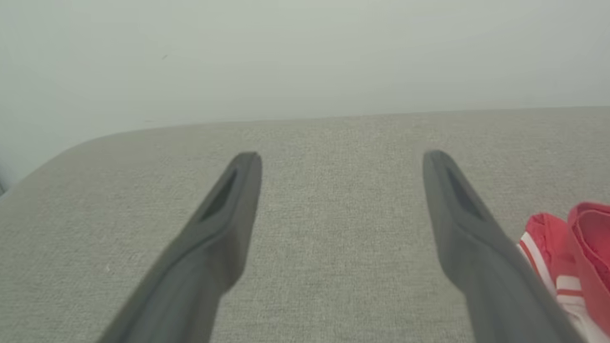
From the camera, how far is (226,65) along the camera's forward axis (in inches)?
26.28

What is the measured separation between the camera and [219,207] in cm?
9.4

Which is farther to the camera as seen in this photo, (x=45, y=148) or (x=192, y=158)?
(x=45, y=148)

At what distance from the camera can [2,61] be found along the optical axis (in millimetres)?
729

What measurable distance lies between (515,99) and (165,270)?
665 mm

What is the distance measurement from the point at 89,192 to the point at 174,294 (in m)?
0.392

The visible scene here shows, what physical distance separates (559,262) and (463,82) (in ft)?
1.460

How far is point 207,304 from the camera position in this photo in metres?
0.080

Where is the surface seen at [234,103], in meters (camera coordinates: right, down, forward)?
(-0.114, -0.116, 0.702)

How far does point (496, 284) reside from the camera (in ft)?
0.218

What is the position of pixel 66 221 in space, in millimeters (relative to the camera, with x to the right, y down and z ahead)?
(-204, 42, 387)

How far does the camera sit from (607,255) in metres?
0.192

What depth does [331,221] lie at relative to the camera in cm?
32.3

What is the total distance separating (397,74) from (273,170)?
1.067ft

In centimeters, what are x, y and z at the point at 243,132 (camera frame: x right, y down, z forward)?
(-6.9, -4.7, 49.7)

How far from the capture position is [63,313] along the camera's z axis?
29.4 cm

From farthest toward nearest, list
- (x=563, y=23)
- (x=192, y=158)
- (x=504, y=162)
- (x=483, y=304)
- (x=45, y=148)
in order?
(x=45, y=148) > (x=563, y=23) > (x=192, y=158) > (x=504, y=162) > (x=483, y=304)

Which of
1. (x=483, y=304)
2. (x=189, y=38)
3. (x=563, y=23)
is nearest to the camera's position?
(x=483, y=304)

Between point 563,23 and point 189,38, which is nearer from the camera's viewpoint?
point 563,23

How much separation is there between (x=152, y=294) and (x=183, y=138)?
0.450 m

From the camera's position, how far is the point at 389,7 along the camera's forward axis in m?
0.576

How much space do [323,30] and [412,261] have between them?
1.425ft

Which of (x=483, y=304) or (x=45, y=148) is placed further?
(x=45, y=148)
